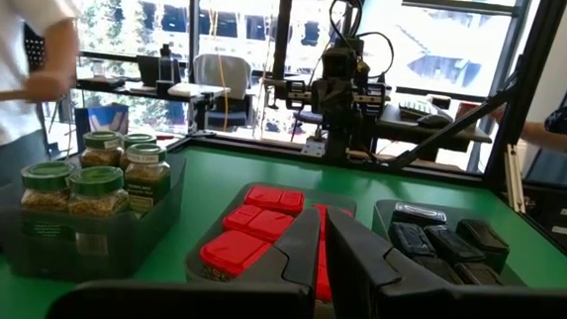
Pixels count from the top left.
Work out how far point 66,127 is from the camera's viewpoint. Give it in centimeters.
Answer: 313.4 centimeters
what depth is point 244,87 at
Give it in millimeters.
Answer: 2831 millimeters
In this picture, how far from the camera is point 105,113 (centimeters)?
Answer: 318.1 centimeters
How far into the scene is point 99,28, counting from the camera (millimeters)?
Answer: 2876 millimeters
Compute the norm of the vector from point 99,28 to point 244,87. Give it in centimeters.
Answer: 139.5 centimeters
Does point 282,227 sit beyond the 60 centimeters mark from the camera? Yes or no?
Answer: no
